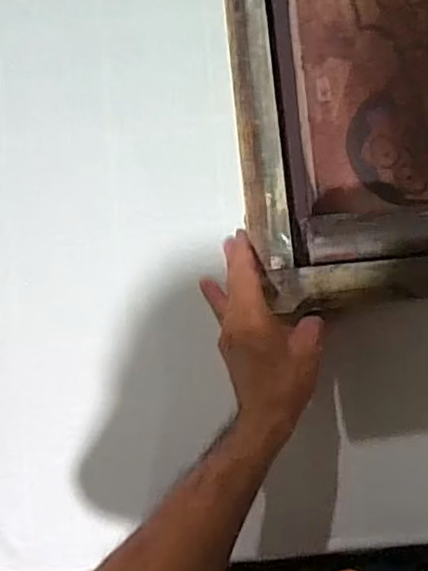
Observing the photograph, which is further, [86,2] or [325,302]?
[86,2]

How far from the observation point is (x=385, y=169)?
535 mm

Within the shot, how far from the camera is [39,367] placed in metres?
0.619

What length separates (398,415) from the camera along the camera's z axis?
549 mm

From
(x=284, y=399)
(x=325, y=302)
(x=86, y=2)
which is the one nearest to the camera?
(x=284, y=399)

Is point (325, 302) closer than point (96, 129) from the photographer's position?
Yes

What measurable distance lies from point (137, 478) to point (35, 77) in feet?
1.256

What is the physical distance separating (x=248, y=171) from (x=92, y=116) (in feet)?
0.564

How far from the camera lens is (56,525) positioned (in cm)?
59.9

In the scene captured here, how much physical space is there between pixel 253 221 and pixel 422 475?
282mm

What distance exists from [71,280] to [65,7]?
25.8 centimetres

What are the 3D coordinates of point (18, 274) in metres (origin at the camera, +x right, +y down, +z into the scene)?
(-0.182, -0.012, 0.613)

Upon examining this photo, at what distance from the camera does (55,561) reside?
592mm

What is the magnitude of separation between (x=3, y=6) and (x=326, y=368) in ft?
1.479

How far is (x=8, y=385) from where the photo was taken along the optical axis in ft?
2.032

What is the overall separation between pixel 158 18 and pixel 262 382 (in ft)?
1.162

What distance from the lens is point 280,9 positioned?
0.548m

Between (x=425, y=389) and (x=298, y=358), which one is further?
(x=425, y=389)

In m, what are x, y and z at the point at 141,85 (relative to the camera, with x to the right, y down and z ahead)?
(-0.067, -0.191, 0.581)

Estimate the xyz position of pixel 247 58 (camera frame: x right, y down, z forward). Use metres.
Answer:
(0.030, -0.199, 0.519)

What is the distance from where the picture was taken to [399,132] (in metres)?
0.532

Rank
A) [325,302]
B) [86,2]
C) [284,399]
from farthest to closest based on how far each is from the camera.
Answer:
[86,2] → [325,302] → [284,399]

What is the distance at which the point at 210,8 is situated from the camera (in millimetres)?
556
